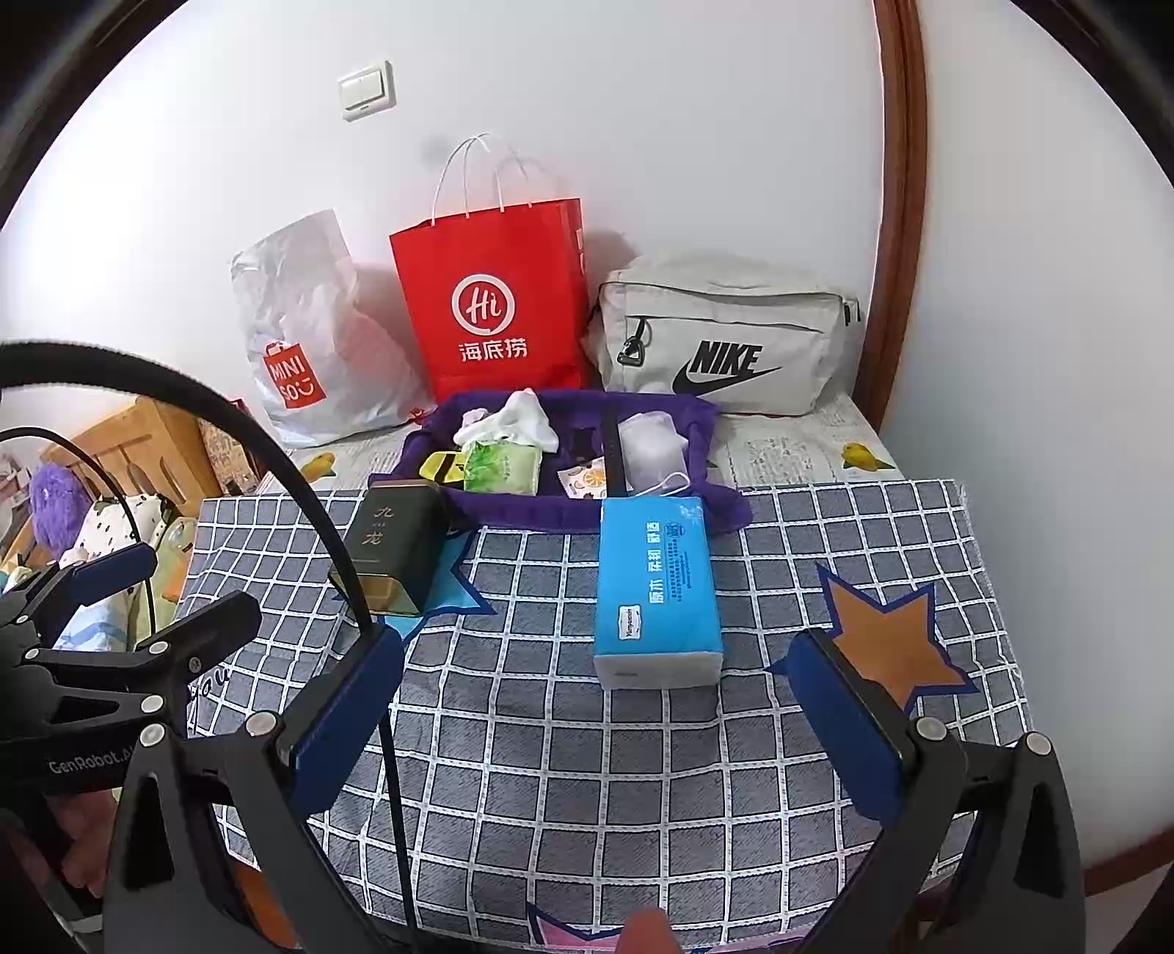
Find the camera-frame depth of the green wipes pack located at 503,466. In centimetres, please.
Close to 44.0 centimetres.
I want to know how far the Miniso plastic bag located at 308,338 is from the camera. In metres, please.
0.464 metres from the camera.
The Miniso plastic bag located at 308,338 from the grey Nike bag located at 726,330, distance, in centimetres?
The distance is about 53.3 centimetres.
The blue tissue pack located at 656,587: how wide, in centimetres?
I'd say 8.5 centimetres.
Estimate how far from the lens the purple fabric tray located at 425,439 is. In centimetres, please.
52.6 centimetres.
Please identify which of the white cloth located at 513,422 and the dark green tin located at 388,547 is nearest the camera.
The dark green tin, I think.
